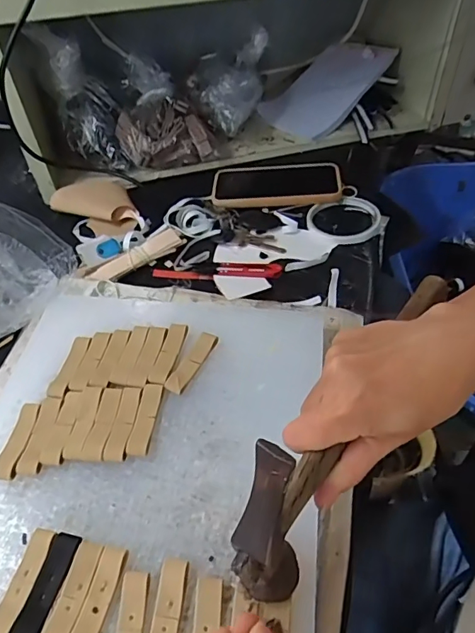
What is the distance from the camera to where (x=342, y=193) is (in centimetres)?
61.4

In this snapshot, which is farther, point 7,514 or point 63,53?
point 63,53

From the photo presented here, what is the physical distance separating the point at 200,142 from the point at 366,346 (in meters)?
0.447

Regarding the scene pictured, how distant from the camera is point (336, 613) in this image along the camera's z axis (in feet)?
1.000

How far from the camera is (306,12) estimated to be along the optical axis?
2.090 feet

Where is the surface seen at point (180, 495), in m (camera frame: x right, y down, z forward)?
(-0.039, 0.123, 0.332)

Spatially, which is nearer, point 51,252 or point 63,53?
point 51,252

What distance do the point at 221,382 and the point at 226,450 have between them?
2.31 inches

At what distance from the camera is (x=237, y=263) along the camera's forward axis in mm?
544

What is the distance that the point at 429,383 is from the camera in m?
0.261

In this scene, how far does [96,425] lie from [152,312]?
0.400 feet

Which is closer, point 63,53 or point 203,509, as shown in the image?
point 203,509

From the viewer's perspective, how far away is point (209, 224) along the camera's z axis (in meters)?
0.579

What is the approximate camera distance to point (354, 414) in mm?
253

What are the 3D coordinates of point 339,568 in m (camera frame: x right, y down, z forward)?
(0.068, 0.169, 0.323)

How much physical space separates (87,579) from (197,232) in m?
0.384

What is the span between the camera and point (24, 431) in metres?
0.363

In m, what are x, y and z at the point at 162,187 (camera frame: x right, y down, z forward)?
(-0.104, -0.181, 0.675)

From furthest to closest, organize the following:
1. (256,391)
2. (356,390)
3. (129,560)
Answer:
(256,391) > (129,560) > (356,390)

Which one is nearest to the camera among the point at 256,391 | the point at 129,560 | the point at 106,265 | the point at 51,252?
the point at 129,560

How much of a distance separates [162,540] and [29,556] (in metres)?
0.084

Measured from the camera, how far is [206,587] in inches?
11.34

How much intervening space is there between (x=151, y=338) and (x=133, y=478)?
123 mm
